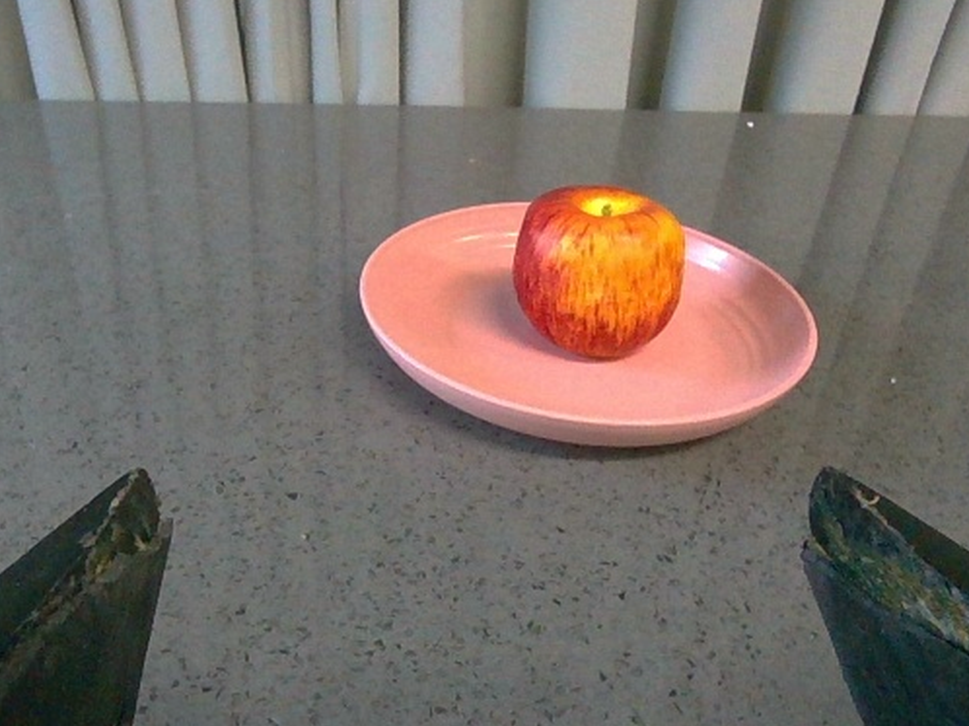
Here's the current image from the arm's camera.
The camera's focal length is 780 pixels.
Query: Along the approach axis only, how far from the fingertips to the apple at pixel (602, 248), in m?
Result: 0.197 meters.
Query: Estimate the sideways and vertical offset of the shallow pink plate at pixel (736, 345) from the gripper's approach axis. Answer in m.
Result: 0.139 meters to the right, then 0.111 meters down.
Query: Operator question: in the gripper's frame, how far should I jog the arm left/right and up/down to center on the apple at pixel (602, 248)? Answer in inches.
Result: 2.8 inches to the right, then 2.3 inches down.
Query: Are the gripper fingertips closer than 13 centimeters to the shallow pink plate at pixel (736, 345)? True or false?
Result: False.
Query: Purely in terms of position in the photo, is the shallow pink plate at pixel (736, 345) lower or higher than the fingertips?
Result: Higher.
